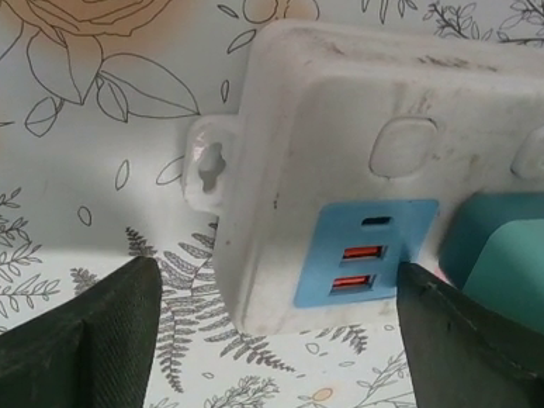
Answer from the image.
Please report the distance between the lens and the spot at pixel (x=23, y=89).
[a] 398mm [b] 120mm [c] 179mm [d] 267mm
[b] 120mm
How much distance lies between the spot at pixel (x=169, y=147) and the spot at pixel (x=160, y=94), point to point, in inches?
0.6in
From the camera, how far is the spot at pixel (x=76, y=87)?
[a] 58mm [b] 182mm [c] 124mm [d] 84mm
[c] 124mm
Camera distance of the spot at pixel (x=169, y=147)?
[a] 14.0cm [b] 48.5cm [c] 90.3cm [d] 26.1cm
[a] 14.0cm
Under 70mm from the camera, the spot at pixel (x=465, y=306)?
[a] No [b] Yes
[a] No
